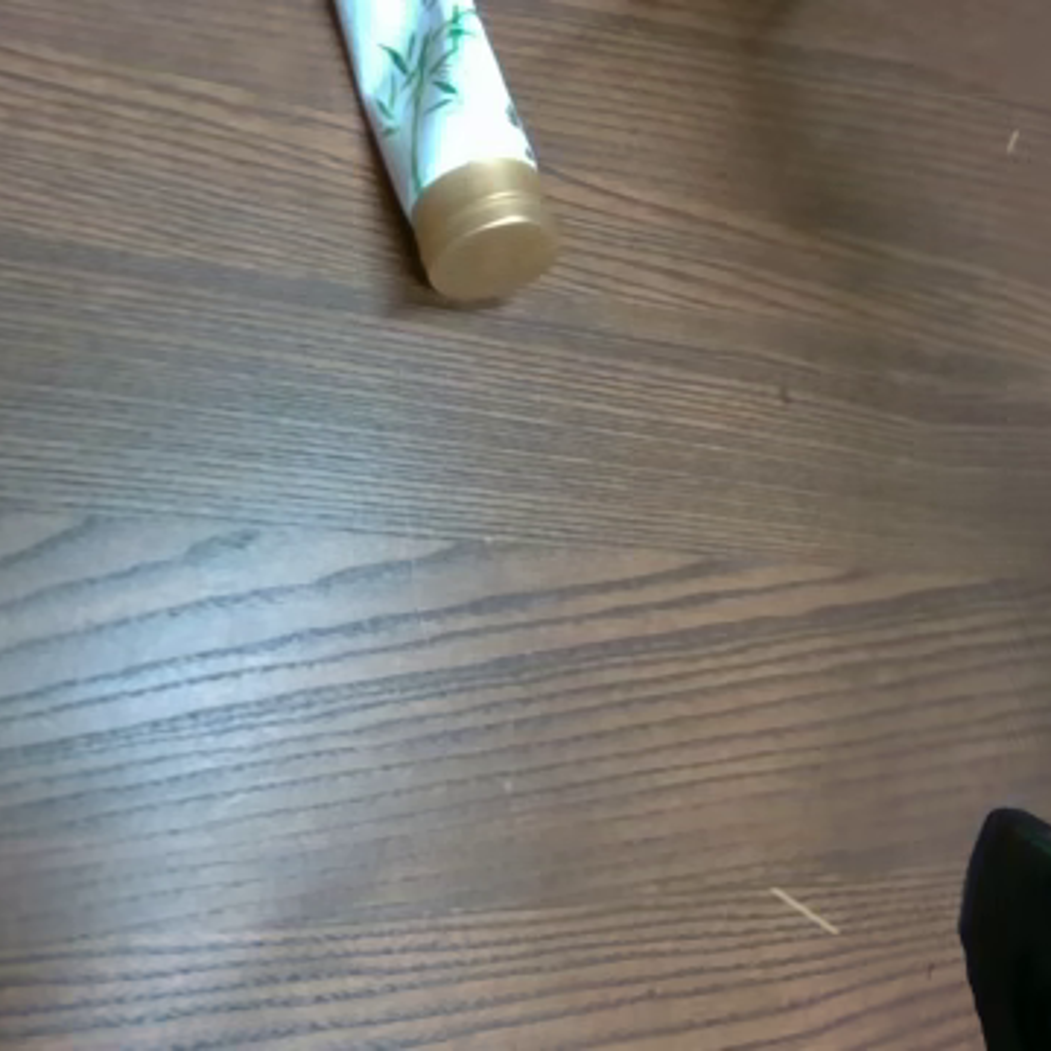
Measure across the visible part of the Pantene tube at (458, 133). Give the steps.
Physical span ≈ 4.8 cm
Edge pixels: (387, 161), (515, 111)
Apparent span = sqrt((515 - 387)^2 + (161 - 111)^2) = 137 px
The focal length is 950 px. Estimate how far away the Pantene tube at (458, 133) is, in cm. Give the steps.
Depth = focal length * physical span / apparent span = 950 * 4.8 / 137 = 33.3 cm
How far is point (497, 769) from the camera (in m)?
0.313
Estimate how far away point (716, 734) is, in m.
0.349
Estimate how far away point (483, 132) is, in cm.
31.8
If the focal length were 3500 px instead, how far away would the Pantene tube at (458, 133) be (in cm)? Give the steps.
Depth = focal length * physical span / apparent span = 3500 * 4.8 / 137 = 122.6 cm
